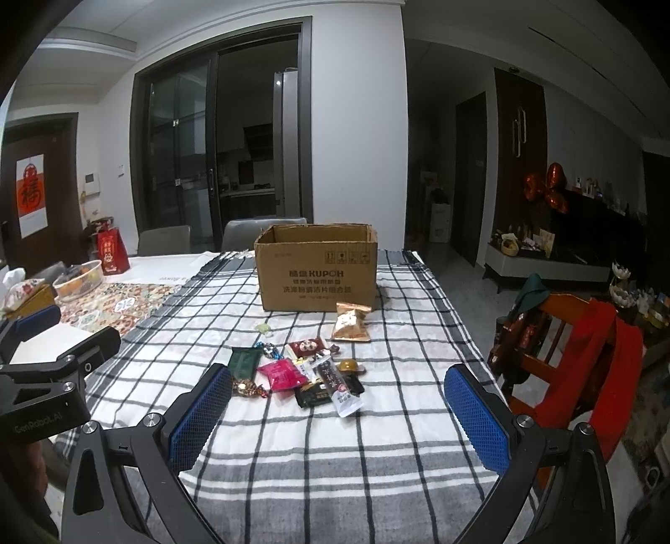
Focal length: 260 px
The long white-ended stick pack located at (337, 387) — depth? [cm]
30.6
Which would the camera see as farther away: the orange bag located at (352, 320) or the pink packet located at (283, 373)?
orange bag
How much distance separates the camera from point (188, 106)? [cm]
132.9
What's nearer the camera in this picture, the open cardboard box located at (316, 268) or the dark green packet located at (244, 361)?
dark green packet
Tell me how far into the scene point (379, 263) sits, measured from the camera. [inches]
30.7
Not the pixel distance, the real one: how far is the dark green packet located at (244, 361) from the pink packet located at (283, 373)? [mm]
86
